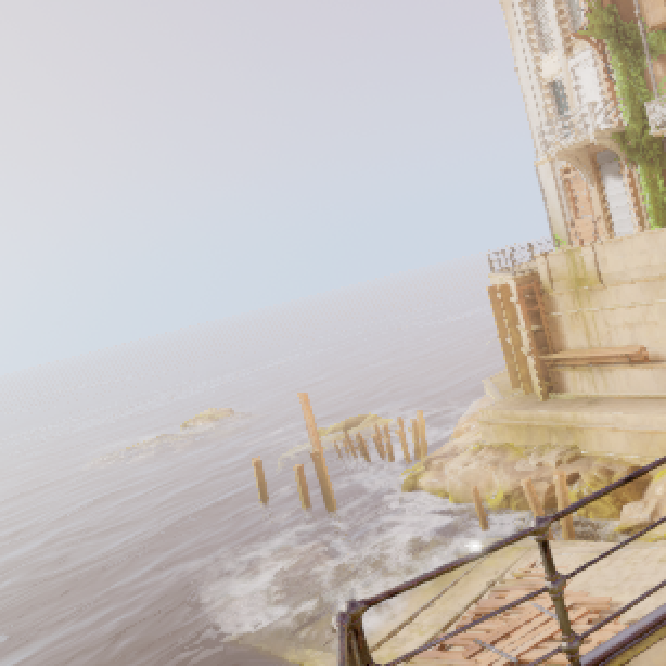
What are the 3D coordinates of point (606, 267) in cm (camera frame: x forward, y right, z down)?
(2343, 984, -234)

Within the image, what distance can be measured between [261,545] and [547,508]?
45.4 feet

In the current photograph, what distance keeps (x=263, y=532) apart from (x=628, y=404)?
1838 cm

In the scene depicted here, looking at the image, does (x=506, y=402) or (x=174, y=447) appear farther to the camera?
(x=174, y=447)

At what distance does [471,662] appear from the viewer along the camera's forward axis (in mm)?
15013

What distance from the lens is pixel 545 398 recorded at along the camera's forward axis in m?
26.7

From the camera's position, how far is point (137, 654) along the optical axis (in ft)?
82.2

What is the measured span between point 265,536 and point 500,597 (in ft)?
54.7

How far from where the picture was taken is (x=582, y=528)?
22.2 meters

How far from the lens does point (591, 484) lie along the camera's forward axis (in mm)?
21843

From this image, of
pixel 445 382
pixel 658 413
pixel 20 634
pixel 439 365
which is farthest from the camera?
pixel 439 365

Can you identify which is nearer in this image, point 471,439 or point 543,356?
point 543,356

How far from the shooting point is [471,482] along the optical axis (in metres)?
26.6

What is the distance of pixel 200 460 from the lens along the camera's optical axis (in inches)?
2165

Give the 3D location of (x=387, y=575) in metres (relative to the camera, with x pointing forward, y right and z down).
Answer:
(22.60, 1.92, 7.78)

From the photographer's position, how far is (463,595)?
19216 millimetres

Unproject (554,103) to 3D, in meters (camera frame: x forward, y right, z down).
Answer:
(30.18, 10.22, -10.56)

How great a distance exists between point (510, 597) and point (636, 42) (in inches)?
825

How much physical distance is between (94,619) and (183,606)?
4.02 m

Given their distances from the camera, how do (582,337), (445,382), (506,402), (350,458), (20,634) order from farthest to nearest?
(445,382) > (350,458) > (20,634) > (506,402) > (582,337)

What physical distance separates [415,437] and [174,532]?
1346cm

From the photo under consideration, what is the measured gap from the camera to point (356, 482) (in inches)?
1458

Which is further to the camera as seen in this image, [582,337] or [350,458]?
[350,458]
